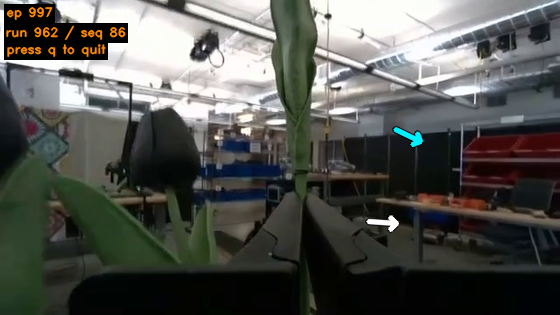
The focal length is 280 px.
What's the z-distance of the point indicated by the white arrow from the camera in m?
5.06 m
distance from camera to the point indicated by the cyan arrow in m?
4.72 m
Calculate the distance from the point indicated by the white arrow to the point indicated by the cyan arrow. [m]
1.51 m
